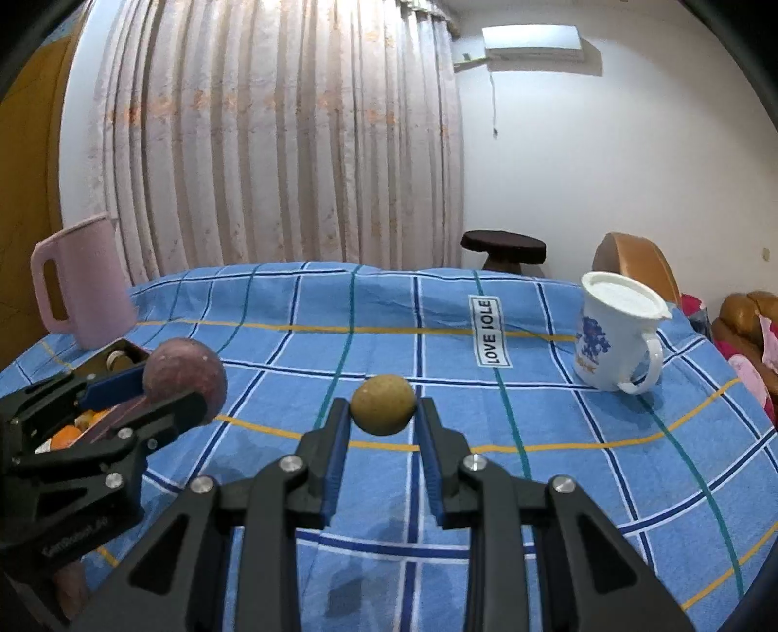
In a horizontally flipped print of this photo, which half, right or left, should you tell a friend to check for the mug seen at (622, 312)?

left

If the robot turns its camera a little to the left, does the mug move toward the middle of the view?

no

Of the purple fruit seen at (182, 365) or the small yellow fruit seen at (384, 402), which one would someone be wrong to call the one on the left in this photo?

the small yellow fruit

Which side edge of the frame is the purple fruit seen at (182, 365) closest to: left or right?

left

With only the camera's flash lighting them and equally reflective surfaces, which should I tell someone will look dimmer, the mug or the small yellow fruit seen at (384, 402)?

the mug

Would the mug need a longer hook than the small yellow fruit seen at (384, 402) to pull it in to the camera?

yes

